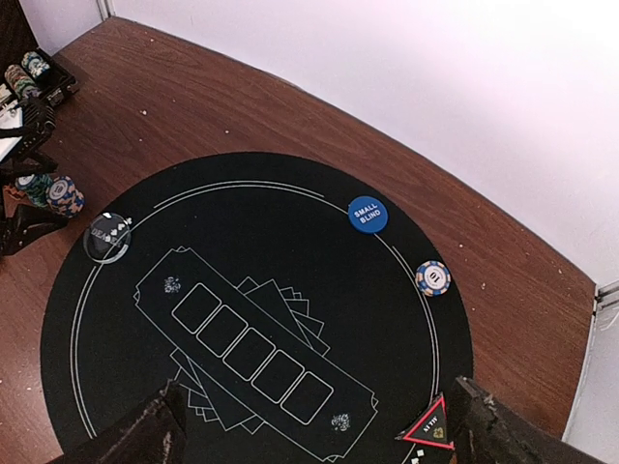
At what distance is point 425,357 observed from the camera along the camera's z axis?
0.320 meters

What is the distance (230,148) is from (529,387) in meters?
0.490

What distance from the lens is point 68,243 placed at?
1.047ft

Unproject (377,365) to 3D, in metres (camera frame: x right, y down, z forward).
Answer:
(0.064, 0.139, 0.311)

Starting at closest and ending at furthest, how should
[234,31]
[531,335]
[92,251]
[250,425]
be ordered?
[250,425] → [92,251] → [531,335] → [234,31]

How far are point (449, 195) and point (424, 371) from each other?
0.234 m

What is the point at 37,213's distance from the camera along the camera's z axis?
239 mm

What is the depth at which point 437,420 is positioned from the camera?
0.924ft

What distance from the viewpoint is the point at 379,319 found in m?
0.333

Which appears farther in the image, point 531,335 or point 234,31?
point 234,31

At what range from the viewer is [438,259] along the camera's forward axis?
37.3cm

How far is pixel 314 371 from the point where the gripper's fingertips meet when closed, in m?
0.226

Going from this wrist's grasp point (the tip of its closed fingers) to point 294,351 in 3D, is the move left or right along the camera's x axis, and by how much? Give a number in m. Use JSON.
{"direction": "left", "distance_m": 0.021}

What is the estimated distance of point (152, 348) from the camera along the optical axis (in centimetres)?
28.7

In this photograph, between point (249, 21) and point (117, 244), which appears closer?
point (117, 244)

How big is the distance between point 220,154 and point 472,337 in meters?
0.381

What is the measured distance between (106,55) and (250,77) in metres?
0.304

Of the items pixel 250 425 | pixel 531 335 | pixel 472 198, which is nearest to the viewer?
pixel 250 425

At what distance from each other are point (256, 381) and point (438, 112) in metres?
0.382

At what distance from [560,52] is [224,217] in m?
0.413

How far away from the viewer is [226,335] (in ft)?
1.002

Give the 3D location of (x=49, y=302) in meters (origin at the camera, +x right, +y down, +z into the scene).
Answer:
(-0.303, 0.083, 0.284)

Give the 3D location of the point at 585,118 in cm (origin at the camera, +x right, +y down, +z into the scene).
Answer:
(30.9, -12.6, 27.0)

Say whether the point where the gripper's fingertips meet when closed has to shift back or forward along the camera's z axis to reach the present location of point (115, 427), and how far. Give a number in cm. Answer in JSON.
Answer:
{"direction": "back", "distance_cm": 3.2}

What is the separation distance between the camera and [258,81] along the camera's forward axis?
0.471 meters

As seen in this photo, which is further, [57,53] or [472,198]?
[57,53]

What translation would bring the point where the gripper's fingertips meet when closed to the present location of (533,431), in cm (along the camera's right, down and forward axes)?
(5.0, -0.7, -3.7)
